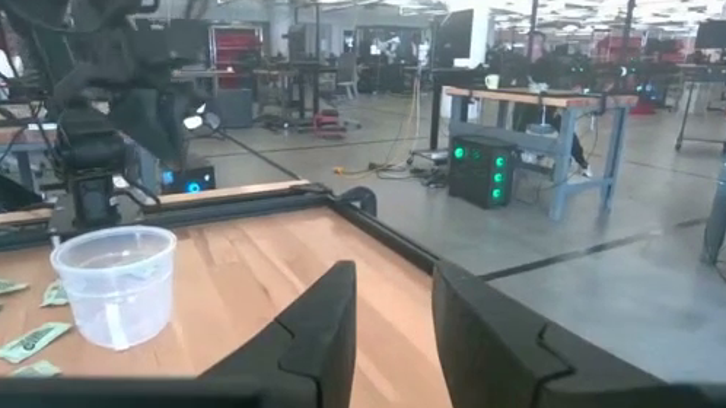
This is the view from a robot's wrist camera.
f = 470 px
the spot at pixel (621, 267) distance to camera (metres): 2.62
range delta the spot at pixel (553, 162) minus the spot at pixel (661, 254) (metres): 0.79
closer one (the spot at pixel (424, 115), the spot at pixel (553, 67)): spot at pixel (553, 67)
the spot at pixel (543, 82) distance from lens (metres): 3.45
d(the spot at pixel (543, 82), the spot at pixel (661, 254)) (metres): 1.40
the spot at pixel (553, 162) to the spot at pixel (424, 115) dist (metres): 1.69
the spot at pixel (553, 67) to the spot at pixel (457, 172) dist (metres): 1.00
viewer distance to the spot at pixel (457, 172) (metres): 3.69
